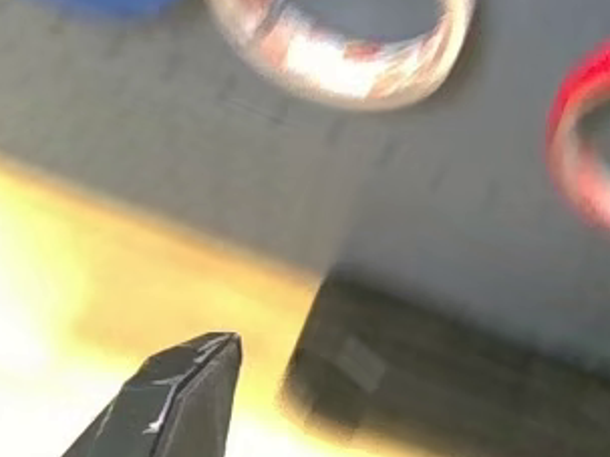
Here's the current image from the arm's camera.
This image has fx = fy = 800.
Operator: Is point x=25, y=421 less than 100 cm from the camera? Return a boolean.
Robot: True
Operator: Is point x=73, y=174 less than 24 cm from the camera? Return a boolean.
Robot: False
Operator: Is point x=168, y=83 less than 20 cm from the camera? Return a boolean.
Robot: False
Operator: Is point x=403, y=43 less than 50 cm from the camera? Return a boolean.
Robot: True
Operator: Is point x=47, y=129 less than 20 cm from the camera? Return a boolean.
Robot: False
